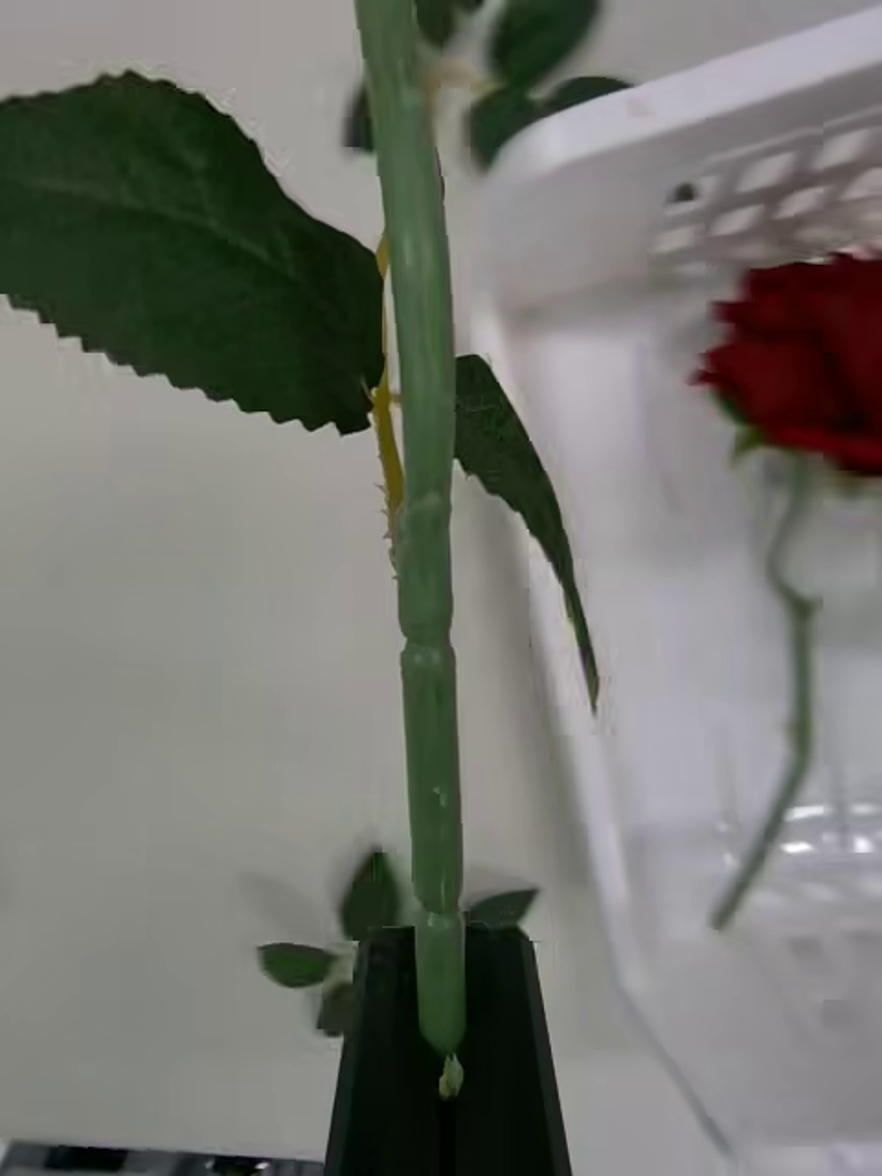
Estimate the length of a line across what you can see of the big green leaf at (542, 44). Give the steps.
Real size ≈ 3.6 cm
Edge pixels: (491, 44), (576, 44)
Size in pixels = 576 - 491 = 85 px
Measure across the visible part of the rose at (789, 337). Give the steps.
Real size ≈ 7.7 cm
Edge pixels: (789, 265), (789, 449)
Size in pixels = 449 - 265 = 184 px
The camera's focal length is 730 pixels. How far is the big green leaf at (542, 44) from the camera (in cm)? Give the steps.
Depth = focal length × real size / size in pixels = 730 × 3.6 / 85 = 30.9 cm
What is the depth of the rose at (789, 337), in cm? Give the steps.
Depth = focal length × real size / size in pixels = 730 × 7.7 / 184 = 30.5 cm
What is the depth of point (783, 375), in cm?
30.5
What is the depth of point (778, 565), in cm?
33.1
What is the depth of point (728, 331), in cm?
31.4
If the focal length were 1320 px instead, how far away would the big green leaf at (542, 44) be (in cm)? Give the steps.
Depth = focal length × real size / size in pixels = 1320 × 3.6 / 85 = 55.9 cm
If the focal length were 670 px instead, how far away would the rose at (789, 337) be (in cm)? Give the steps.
Depth = focal length × real size / size in pixels = 670 × 7.7 / 184 = 28.0 cm
